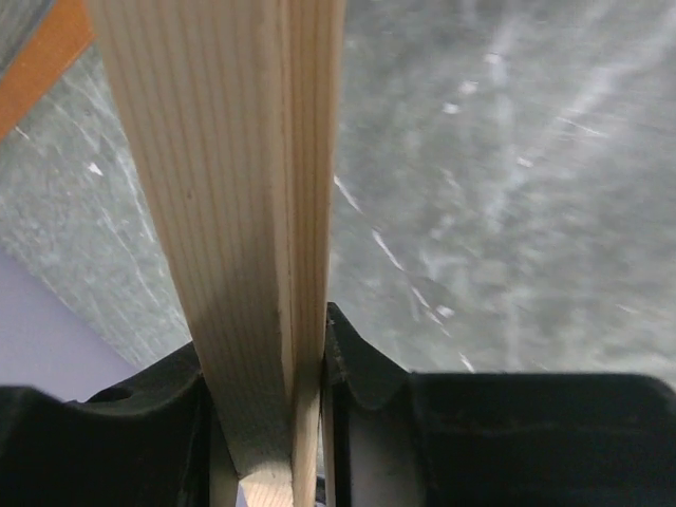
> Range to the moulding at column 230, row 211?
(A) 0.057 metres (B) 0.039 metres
(A) 0.057 metres
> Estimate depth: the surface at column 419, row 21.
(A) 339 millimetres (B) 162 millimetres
(B) 162 millimetres
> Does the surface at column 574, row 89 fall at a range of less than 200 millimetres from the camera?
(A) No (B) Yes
(B) Yes
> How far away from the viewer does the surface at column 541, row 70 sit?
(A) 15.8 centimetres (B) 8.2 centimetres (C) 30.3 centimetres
(A) 15.8 centimetres
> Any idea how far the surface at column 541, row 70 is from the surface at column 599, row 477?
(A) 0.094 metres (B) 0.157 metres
(B) 0.157 metres
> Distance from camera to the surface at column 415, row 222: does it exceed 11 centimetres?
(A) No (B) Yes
(B) Yes
